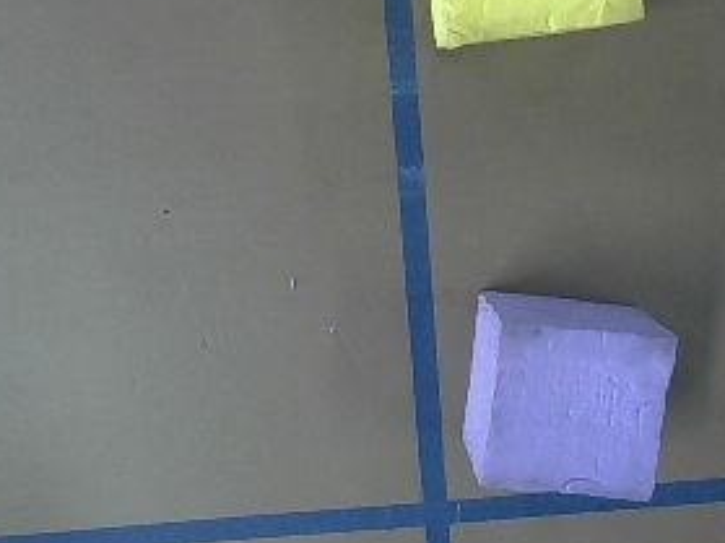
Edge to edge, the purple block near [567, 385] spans 6.9 cm.
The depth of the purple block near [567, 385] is 41.1 cm.
